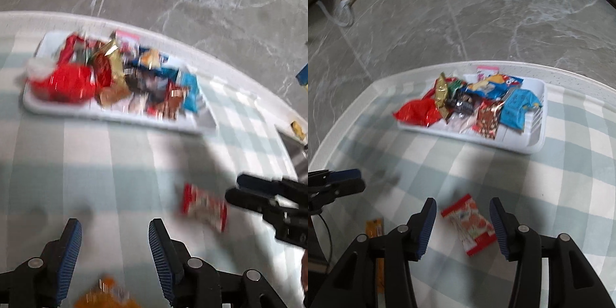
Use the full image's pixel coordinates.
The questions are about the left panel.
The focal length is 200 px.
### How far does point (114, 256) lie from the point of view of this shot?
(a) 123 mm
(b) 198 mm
b

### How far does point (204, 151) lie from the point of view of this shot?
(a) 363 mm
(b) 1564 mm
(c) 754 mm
a

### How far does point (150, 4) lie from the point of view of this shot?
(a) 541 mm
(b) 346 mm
b

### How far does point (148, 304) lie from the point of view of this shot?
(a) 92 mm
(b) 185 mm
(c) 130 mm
b

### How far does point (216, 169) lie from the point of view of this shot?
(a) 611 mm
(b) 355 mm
b

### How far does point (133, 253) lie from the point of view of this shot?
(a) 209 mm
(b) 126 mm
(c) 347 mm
a

